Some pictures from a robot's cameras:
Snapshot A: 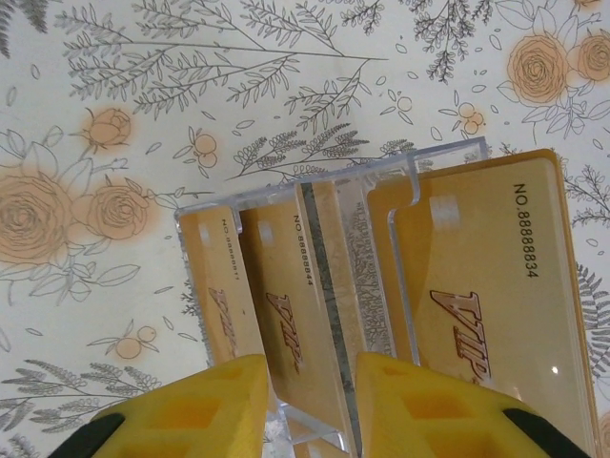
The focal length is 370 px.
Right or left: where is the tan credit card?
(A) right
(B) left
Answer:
(A)
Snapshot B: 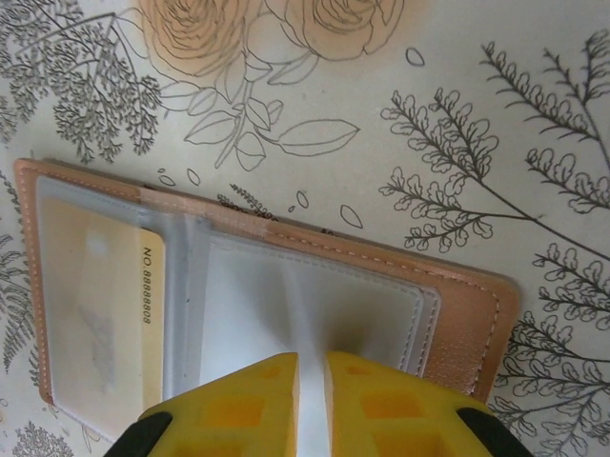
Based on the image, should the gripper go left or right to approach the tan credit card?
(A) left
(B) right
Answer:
(A)
